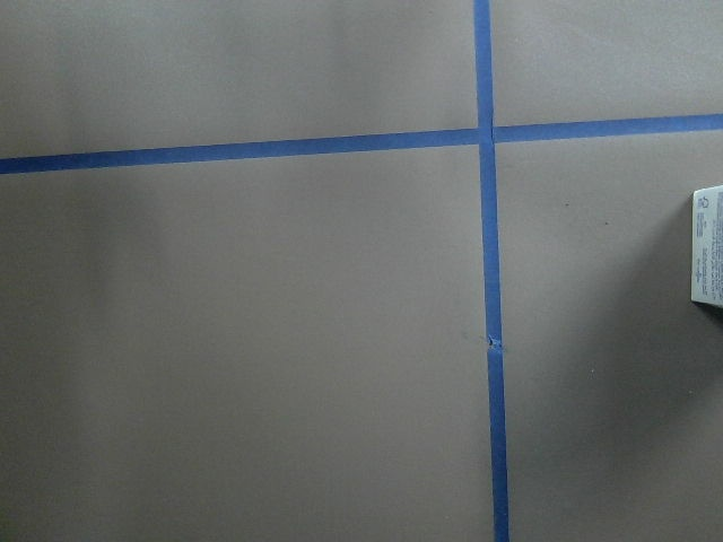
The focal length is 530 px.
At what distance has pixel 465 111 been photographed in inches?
13.11

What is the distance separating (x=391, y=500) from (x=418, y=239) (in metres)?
0.176

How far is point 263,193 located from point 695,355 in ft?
0.978

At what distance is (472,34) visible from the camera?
1.081 ft

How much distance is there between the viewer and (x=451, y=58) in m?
0.331

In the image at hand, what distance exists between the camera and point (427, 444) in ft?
1.146

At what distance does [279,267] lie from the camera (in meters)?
0.345

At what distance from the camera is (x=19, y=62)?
0.342 meters

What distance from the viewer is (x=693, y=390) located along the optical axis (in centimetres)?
34.0

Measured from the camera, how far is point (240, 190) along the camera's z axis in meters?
0.342

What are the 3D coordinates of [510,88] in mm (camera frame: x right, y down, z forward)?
(93, -117, 331)

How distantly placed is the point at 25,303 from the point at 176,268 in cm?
10.7

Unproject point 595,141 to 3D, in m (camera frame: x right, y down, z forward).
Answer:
(0.148, -0.084, 0.331)

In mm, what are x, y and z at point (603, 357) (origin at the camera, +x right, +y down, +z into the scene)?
(157, 54, 341)

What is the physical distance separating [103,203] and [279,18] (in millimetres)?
166

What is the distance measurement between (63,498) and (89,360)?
100 mm

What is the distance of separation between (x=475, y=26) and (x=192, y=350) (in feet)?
0.910

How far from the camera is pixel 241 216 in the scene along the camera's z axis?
34.3cm
